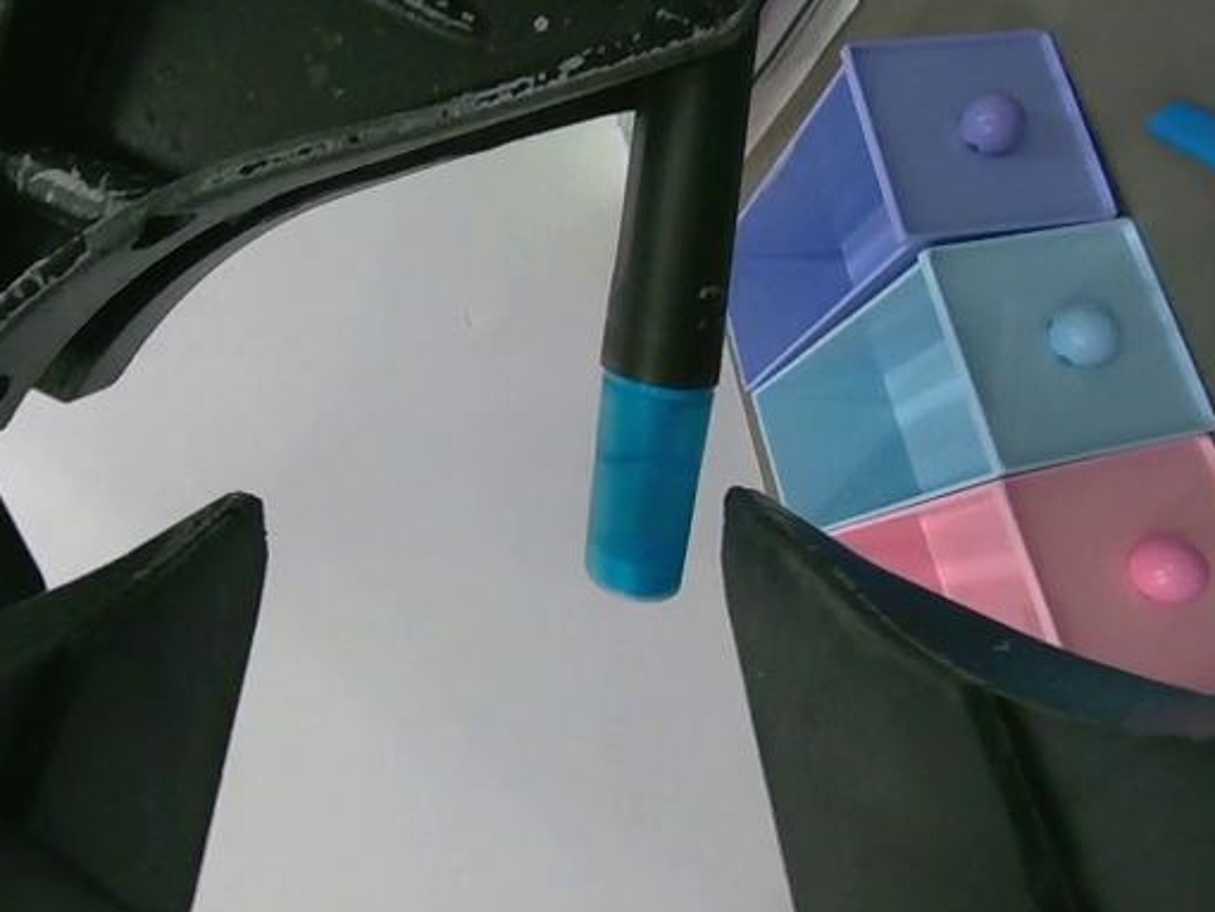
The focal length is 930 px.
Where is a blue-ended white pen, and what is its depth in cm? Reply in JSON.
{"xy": [1199, 132], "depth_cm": 26.5}
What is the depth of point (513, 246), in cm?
65.8
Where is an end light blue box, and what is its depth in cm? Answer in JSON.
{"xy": [1025, 351], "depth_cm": 28.7}
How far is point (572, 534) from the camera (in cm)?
62.5
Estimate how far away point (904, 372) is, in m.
0.442
